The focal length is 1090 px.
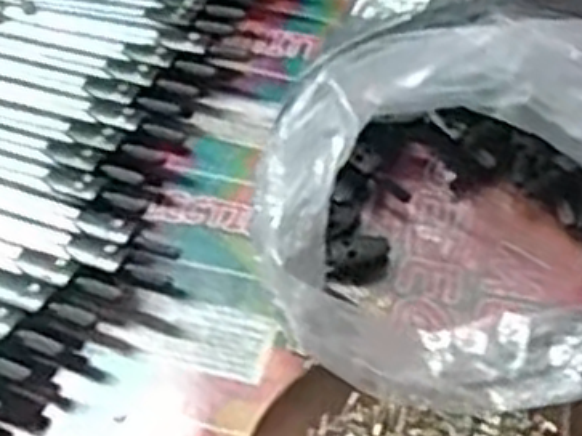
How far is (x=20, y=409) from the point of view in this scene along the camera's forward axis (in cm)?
37.6

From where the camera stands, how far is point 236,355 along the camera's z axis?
0.398 metres

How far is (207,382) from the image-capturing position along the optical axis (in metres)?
0.392

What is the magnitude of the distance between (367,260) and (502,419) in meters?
0.087

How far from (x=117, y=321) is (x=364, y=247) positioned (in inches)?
3.75

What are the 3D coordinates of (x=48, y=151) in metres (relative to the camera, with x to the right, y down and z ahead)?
(-0.093, -0.026, 0.438)

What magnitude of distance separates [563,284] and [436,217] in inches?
2.32

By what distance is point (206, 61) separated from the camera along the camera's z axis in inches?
18.91

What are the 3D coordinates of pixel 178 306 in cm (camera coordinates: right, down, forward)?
(-4.1, 3.3, 41.9)

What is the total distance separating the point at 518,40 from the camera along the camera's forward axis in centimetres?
40.7

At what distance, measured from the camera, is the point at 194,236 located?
43.7cm

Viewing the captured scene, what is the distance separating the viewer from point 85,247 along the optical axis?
40.6cm

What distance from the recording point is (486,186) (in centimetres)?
45.3

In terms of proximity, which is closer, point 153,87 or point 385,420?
point 385,420

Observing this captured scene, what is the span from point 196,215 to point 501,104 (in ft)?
0.433

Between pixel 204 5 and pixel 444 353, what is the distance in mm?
217

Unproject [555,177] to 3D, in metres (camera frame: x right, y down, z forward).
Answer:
(0.110, -0.017, 0.446)

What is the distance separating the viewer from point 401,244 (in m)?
0.436

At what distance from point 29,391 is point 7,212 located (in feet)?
0.259
